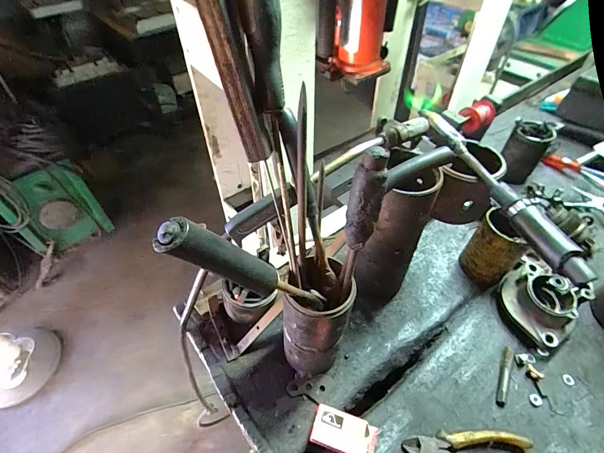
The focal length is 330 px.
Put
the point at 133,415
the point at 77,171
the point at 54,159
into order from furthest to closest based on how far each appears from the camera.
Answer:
the point at 77,171 > the point at 54,159 > the point at 133,415

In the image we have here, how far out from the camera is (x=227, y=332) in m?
0.50

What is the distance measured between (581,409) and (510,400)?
0.09 m

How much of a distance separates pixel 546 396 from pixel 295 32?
2.117ft

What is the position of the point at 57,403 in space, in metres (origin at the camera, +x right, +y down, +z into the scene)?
(-0.930, 0.672, 1.255)

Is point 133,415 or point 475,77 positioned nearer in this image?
point 475,77

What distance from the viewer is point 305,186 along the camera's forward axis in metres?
0.31

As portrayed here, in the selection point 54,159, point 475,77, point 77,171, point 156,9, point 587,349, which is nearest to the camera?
point 587,349

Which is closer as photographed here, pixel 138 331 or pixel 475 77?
pixel 475 77

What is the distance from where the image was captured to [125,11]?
6.009 ft

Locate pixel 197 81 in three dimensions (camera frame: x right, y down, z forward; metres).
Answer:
(-0.244, -0.339, 0.779)

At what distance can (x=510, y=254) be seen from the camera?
20.01 inches

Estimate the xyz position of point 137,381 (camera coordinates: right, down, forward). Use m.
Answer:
(-0.648, 0.608, 1.300)

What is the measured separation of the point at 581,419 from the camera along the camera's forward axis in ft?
1.46

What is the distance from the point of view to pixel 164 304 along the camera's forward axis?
151.8 cm

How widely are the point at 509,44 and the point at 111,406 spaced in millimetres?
1855

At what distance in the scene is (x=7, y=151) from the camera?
52.60 inches

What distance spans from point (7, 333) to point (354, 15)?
68.98 inches

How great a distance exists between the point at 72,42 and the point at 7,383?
192.0 cm

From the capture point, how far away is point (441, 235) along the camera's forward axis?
0.64 metres

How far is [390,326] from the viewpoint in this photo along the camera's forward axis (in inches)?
20.45

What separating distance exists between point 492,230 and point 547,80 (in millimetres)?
810

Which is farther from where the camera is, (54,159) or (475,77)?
(54,159)
